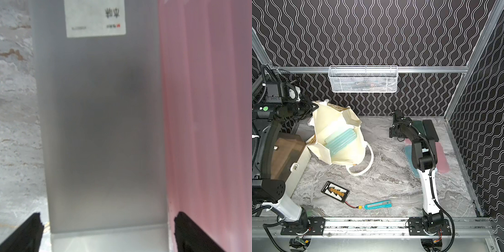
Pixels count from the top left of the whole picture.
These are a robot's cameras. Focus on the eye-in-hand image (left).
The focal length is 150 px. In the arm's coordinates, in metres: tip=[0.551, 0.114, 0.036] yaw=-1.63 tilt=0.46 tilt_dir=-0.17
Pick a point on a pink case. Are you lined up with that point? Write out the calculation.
Pink case: at (225, 119)
Where the gripper would land: (109, 210)
Offset right in the image ≈ 0.082 m
Offset up in the image ≈ 0.062 m
Image right, in the arm's axes = (cos(yaw), sin(yaw)) = (cos(-1.63), sin(-1.63)) = (-0.059, -0.998)
Image up, in the arm's axes = (-sin(yaw), cos(yaw)) = (0.998, -0.059)
Move = offset right × image right + offset up × image up = 0.082 × (-0.059, -0.998) + 0.062 × (0.998, -0.059) = (0.057, -0.085) m
New position = tip + move = (0.551, 0.114) + (0.057, -0.085) = (0.608, 0.029) m
Distance to move = √(0.057² + (-0.085)²) = 0.102 m
Lined up (within 0.02 m)? 0.102 ≥ 0.02, so no
